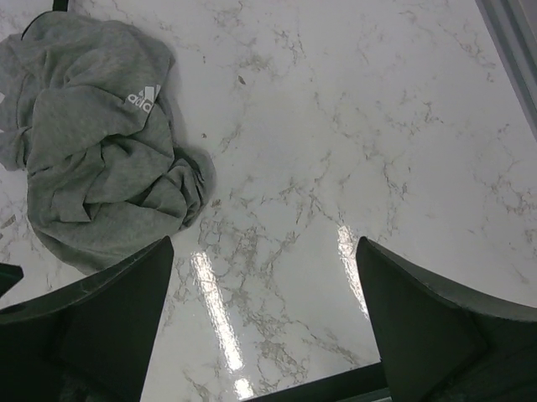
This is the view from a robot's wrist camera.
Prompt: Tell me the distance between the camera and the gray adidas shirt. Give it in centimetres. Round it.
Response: About 33 centimetres.

